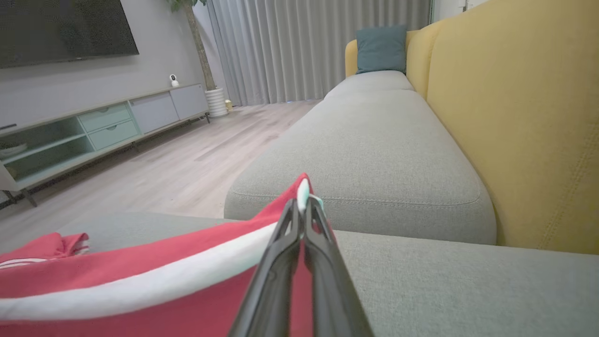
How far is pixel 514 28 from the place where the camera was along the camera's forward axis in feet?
1.28

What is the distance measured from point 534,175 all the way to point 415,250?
24.3 centimetres

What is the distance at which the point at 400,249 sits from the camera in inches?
10.41

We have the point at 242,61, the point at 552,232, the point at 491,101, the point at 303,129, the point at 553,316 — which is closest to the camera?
the point at 553,316

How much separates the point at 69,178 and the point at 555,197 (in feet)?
9.08

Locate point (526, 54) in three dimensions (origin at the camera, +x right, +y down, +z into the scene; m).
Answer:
(0.361, -0.212, 0.347)

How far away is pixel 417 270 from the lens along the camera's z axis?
23.0cm

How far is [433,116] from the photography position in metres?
0.80

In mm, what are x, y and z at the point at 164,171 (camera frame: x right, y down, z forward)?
(-986, -115, 1676)

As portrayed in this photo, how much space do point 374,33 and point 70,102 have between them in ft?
8.96

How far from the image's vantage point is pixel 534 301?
0.597 ft

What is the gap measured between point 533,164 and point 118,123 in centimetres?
256.5

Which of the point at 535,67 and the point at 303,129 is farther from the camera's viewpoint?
the point at 303,129

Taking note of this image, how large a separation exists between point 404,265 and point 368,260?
37 millimetres

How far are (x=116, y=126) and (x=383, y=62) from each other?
8.066 feet

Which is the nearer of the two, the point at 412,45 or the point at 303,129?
the point at 303,129

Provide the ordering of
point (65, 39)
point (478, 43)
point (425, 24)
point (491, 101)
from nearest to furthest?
point (491, 101), point (478, 43), point (65, 39), point (425, 24)

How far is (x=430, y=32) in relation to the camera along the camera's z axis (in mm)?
1252

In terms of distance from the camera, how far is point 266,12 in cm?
311.0

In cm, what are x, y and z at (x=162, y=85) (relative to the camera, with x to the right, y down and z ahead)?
(-158.9, -117.8, 262.4)

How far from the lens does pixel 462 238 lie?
0.38m

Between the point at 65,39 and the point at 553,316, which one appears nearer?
the point at 553,316

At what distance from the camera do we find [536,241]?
0.33 m
